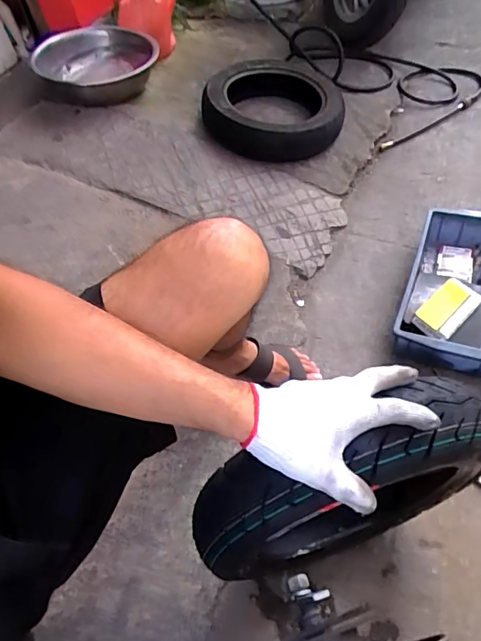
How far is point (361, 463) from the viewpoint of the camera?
1.477ft

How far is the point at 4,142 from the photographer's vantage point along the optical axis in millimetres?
1392

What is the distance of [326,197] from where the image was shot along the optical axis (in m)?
1.278

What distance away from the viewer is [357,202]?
1.310 meters

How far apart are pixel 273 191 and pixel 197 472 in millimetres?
748

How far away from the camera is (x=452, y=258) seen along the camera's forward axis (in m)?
1.103

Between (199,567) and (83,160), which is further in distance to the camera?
(83,160)

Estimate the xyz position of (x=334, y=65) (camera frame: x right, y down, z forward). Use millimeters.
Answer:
(319, -862, 1675)

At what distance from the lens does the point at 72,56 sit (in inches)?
60.48

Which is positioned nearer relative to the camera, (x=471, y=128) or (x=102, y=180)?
(x=102, y=180)

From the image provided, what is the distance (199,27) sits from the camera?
184.6 cm

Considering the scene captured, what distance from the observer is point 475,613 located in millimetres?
692

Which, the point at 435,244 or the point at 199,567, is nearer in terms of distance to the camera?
the point at 199,567

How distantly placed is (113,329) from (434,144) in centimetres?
123.3

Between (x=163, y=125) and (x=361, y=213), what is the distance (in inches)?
23.91

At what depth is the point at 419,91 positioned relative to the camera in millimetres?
1570

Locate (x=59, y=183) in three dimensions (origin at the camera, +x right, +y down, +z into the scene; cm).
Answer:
(-45.5, -34.3, 124.2)

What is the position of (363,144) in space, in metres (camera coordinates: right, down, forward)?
(0.352, -0.503, 1.419)

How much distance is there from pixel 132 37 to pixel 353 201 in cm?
85.3

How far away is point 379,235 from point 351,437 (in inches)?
34.57

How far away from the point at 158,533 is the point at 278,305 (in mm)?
517

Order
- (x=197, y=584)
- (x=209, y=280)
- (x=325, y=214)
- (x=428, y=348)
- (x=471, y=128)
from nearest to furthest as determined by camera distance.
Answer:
1. (x=209, y=280)
2. (x=197, y=584)
3. (x=428, y=348)
4. (x=325, y=214)
5. (x=471, y=128)

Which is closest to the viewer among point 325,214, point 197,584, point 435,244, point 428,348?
point 197,584
